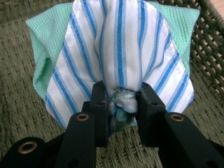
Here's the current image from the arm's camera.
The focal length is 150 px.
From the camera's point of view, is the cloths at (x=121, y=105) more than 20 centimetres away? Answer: No.
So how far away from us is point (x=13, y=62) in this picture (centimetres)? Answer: Point (x=13, y=62) sits about 20.4 centimetres away.
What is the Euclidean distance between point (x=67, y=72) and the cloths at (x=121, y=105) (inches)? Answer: It's about 1.8 inches.
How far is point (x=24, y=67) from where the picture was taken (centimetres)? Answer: That's 20.3 centimetres.
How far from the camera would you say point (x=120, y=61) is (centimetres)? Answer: It's about 8.5 centimetres away.
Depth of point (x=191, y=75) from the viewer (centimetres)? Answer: It's 20.8 centimetres away.
